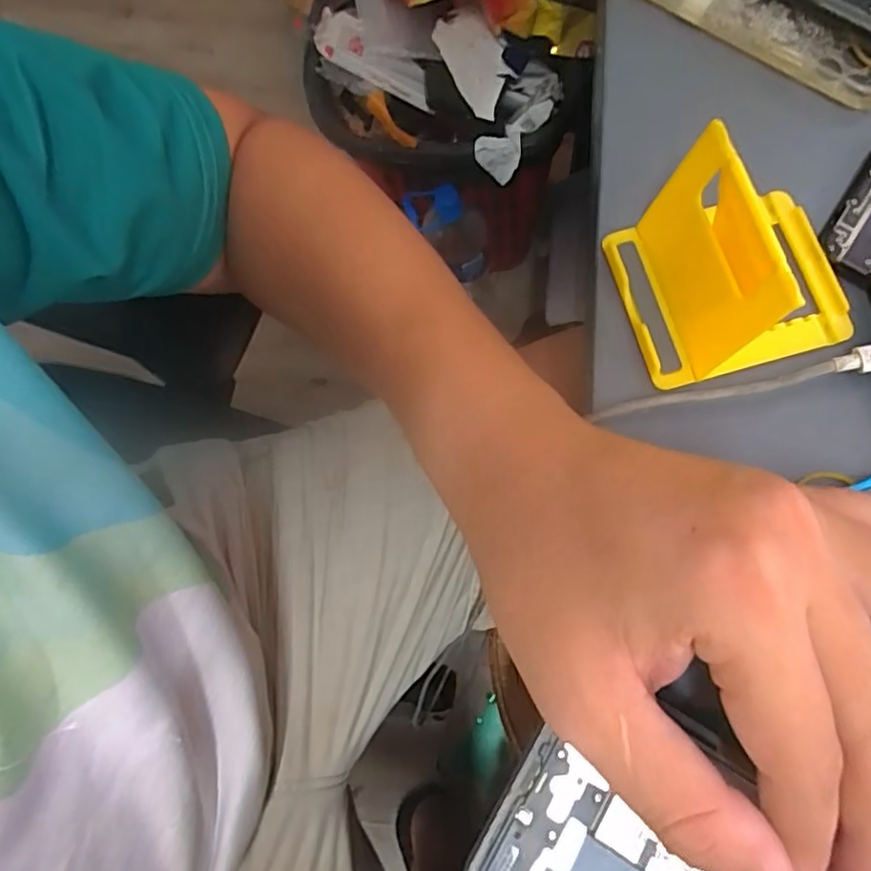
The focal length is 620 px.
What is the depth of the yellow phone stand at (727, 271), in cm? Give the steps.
Opposite edges: (712, 120), (799, 355)
Real size ~ 9.0 cm
Size in pixels = sqrt((799 - 712)**2 + (355 - 120)**2) = 251 px
Depth = focal length * real size / size in pixels = 620 * 9.0 / 251 = 22.2 cm
